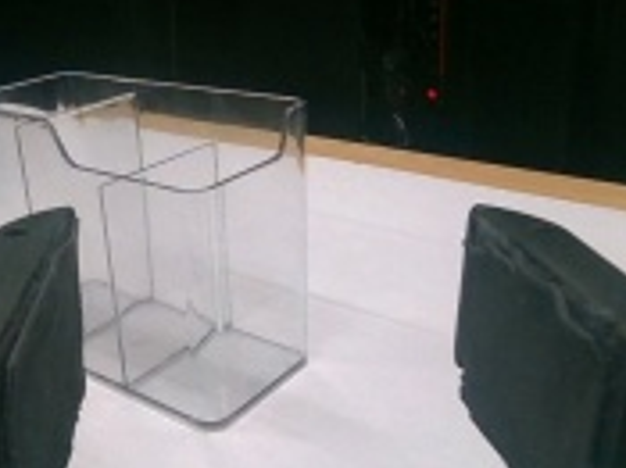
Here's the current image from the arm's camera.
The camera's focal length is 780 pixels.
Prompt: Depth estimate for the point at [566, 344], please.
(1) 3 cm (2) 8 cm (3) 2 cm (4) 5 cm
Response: (2) 8 cm

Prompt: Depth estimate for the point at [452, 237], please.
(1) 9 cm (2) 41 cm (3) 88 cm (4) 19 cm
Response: (2) 41 cm

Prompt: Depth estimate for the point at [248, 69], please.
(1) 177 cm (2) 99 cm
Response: (1) 177 cm

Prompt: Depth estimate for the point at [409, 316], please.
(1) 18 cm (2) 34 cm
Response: (2) 34 cm

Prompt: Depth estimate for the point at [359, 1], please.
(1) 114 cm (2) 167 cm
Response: (2) 167 cm

